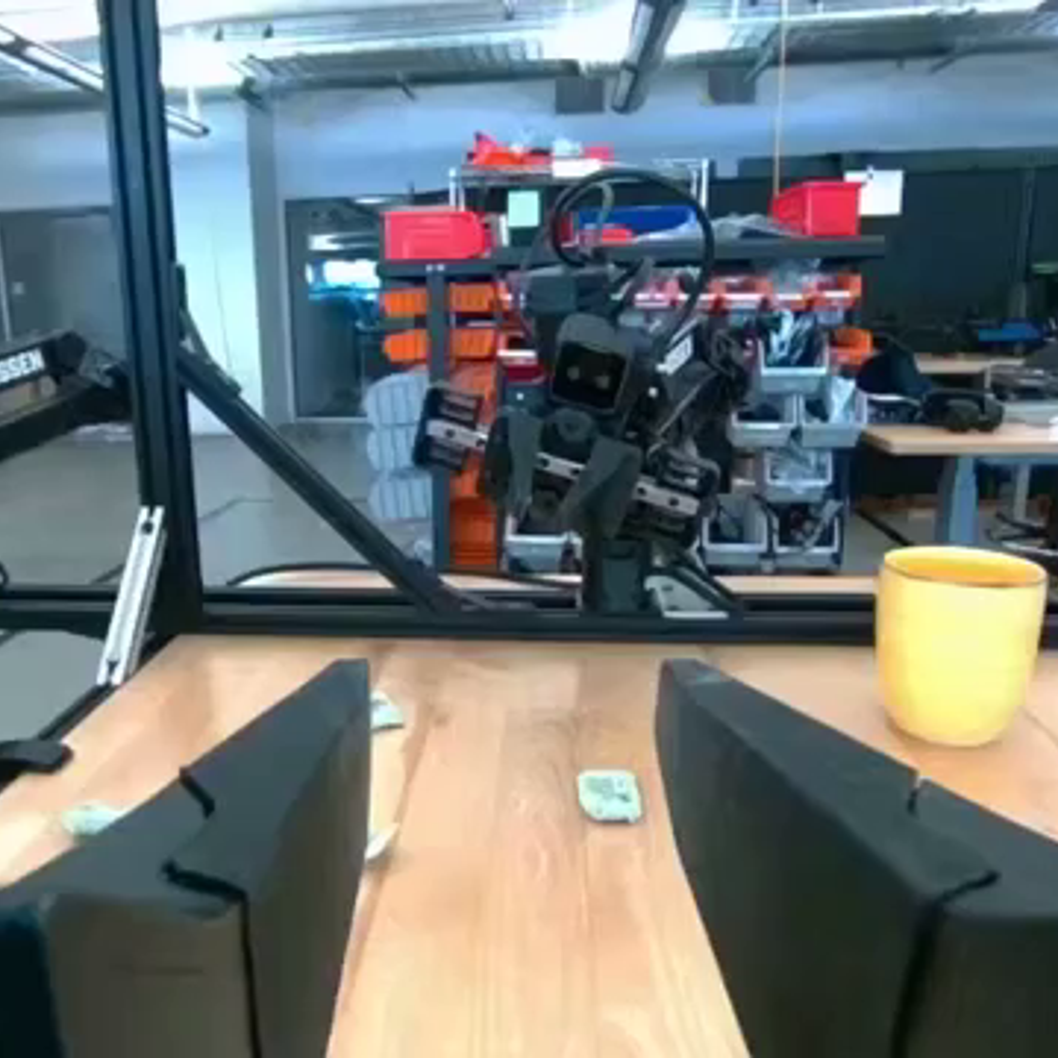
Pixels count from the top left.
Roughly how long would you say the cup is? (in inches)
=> ~4.7 inches.
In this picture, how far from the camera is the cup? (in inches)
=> ~20.6 inches.
